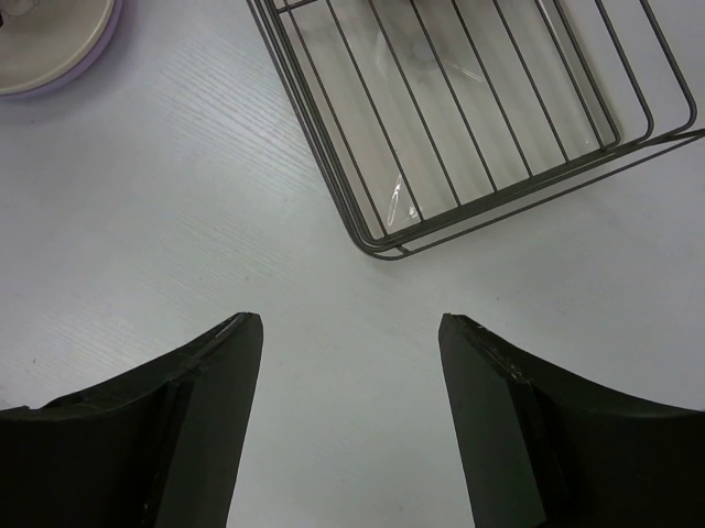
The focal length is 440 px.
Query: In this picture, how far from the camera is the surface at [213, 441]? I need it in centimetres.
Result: 10.2
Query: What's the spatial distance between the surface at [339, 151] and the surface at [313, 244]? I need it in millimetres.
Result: 82
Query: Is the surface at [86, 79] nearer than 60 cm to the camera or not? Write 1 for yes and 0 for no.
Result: 1
